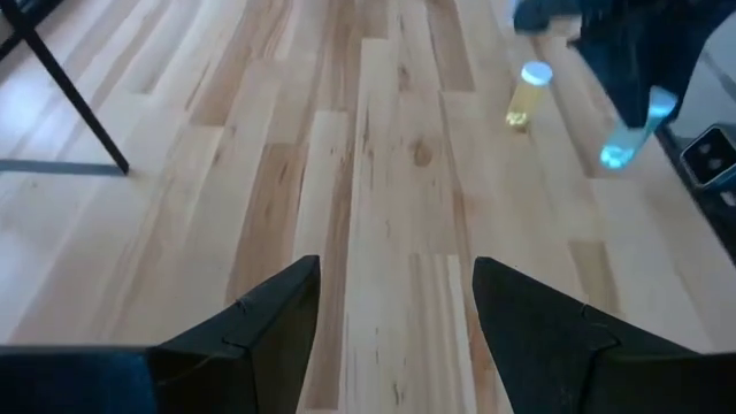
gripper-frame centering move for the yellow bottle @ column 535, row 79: 142 mm to the right; 52 mm up
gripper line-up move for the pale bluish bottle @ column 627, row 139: 196 mm to the right; 7 mm up
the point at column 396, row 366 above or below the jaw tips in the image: below
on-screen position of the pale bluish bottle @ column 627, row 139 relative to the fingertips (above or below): above
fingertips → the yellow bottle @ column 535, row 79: 309 mm
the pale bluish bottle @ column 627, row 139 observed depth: 298 mm
